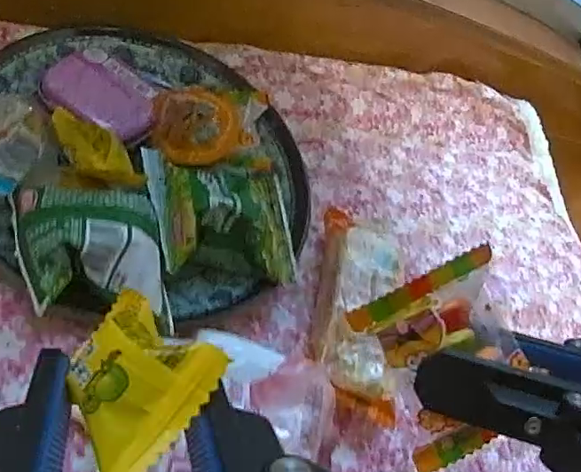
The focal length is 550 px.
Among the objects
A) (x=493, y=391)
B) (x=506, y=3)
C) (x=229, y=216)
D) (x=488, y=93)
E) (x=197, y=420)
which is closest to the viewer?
(x=197, y=420)

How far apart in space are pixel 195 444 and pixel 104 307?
0.352 ft

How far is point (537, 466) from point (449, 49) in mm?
309

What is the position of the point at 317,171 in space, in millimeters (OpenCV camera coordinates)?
(17, -36, 313)

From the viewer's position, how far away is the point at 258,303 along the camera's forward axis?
0.242 m

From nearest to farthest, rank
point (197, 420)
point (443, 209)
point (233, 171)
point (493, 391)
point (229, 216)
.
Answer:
1. point (197, 420)
2. point (493, 391)
3. point (229, 216)
4. point (233, 171)
5. point (443, 209)

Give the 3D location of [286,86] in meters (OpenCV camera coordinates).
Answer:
(0.000, -0.089, 0.321)

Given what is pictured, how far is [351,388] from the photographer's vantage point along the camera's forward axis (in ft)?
0.730

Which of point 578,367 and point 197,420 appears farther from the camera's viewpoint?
point 578,367

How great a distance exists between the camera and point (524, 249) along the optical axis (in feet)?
1.288

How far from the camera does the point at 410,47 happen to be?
1.296ft

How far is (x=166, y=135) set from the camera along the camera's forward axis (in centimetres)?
23.3

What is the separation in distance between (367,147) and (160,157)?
0.165 m

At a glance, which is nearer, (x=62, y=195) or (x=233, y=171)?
(x=62, y=195)

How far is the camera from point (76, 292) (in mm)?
183

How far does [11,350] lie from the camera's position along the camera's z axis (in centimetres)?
17.3

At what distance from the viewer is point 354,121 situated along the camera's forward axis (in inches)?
14.02

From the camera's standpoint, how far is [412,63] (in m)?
0.408

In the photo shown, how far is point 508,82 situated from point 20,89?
440 millimetres

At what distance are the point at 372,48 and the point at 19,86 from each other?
249mm

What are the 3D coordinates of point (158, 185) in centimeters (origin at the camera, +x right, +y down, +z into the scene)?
(-5.5, -2.1, 22.0)

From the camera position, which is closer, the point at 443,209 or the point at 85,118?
the point at 85,118

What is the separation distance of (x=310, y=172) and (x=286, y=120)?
0.119ft
